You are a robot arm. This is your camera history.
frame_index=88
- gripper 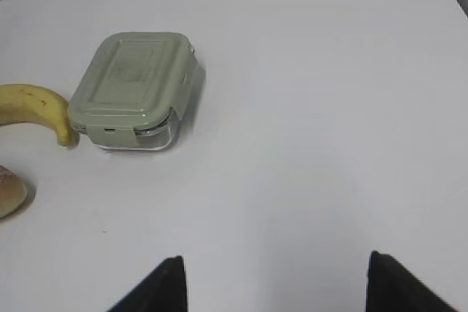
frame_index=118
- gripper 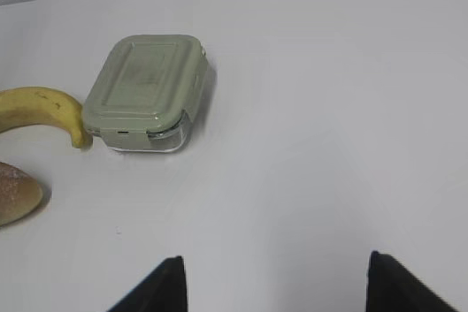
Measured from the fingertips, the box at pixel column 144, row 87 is 35 cm away.
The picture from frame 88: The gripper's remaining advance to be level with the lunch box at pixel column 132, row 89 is 32 cm.
